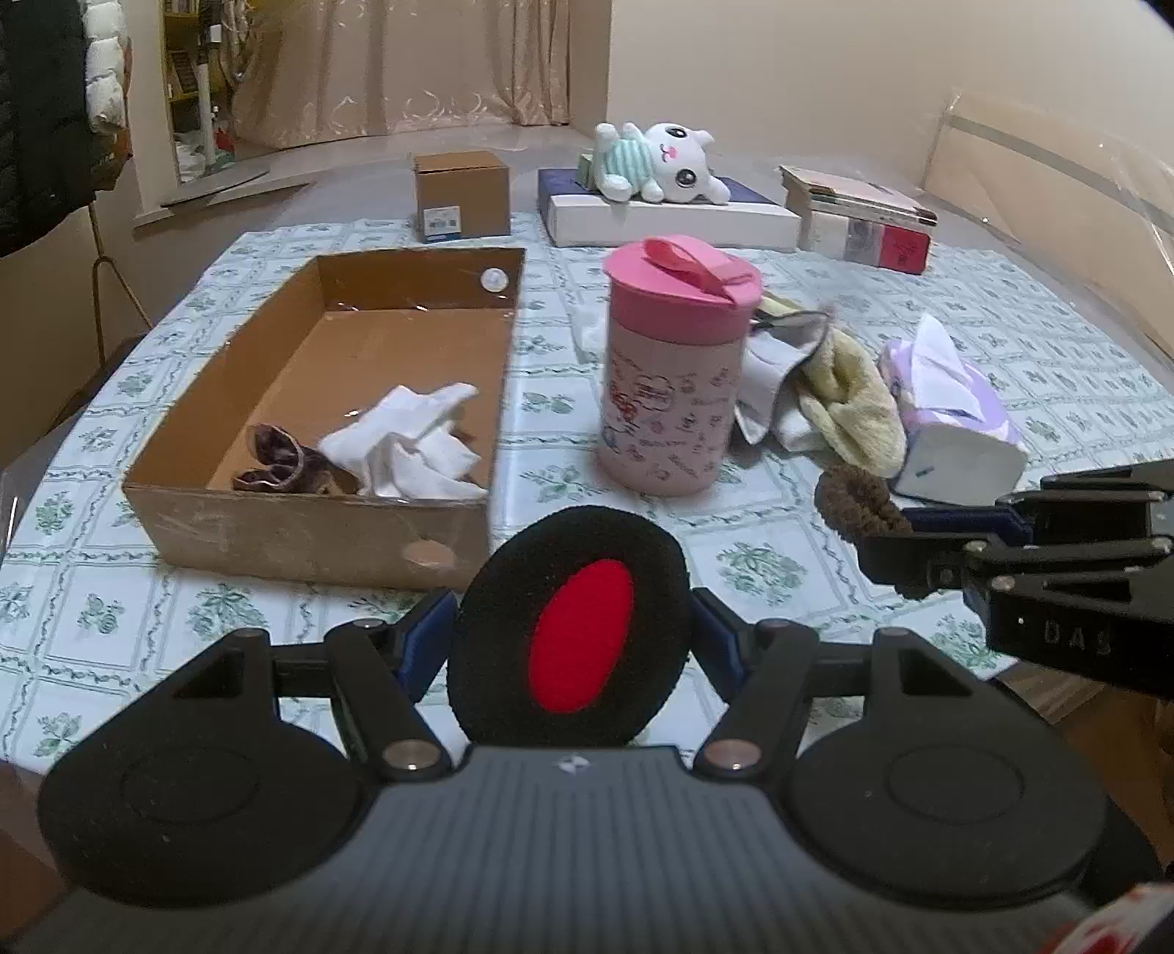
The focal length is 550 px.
The physical width of the pink Hello Kitty tumbler comes out to 0.076 m.
The distance between the lens and the pink Hello Kitty tumbler is 0.259 m.
Between the yellow towel and the white cat plush, the one that lies farther from the camera is the white cat plush.
